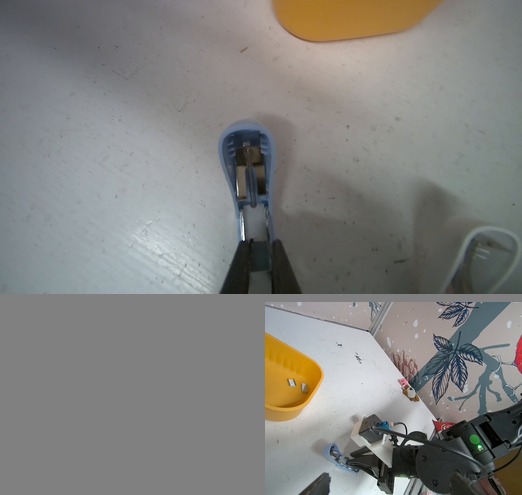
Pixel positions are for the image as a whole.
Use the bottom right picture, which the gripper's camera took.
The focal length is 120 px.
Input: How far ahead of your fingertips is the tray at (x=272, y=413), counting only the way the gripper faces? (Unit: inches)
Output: 5.5 inches
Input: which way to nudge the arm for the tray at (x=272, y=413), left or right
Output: Left
